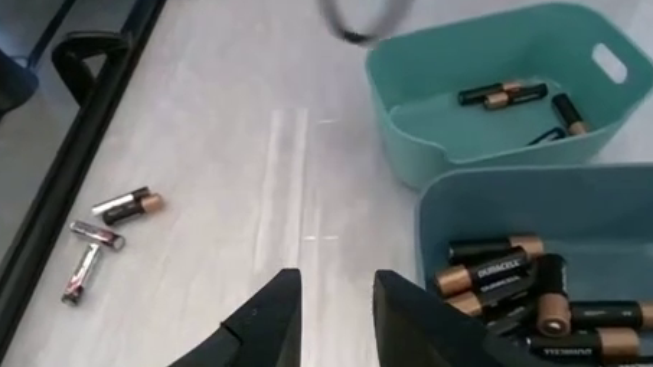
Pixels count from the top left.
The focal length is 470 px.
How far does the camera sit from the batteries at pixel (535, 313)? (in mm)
245 mm.
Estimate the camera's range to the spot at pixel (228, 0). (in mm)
503 mm.
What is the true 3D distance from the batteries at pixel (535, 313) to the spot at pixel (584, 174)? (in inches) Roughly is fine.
3 in.
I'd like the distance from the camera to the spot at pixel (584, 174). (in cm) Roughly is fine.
25 cm.
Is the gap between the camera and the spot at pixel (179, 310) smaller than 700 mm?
Yes.
